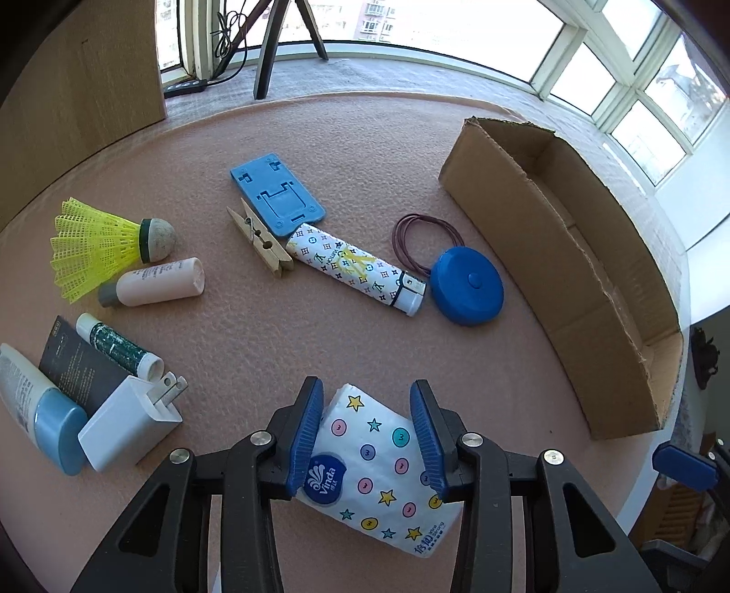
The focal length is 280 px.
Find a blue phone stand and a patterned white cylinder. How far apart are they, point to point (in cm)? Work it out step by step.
Blue phone stand: at (278, 196), depth ≈ 16.6 cm
Patterned white cylinder: at (356, 269), depth ≈ 15.0 cm
Gap in the image plane ≈ 7.3 cm
Depth gap = 16.6 - 15.0 = 1.6 cm
Straight-line distance = sqrt(gap in the image plane^2 + depth gap^2) = sqrt(7.3^2 + 1.6^2) = 7.5 cm
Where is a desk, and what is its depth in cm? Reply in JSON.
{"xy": [283, 347], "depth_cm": 13.6}
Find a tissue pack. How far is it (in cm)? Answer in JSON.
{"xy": [379, 475], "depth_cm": 9.8}
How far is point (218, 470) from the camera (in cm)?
6.4
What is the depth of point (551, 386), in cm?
15.8
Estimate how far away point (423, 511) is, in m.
0.094
